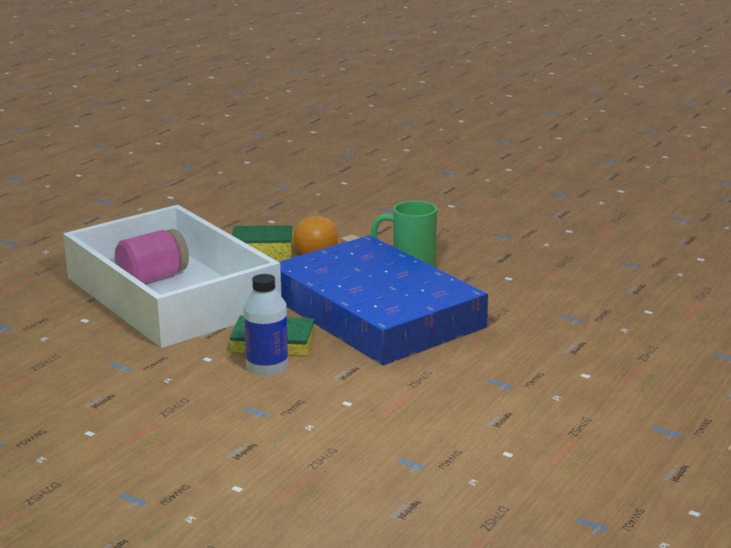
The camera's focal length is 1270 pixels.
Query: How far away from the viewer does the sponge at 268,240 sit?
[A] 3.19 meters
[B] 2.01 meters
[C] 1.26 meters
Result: [B] 2.01 meters
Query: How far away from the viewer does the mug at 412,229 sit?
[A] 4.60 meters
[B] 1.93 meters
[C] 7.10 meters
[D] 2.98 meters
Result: [B] 1.93 meters
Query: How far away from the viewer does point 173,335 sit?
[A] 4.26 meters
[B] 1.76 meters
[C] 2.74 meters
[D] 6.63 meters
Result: [B] 1.76 meters
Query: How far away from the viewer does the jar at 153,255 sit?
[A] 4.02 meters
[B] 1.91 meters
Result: [B] 1.91 meters
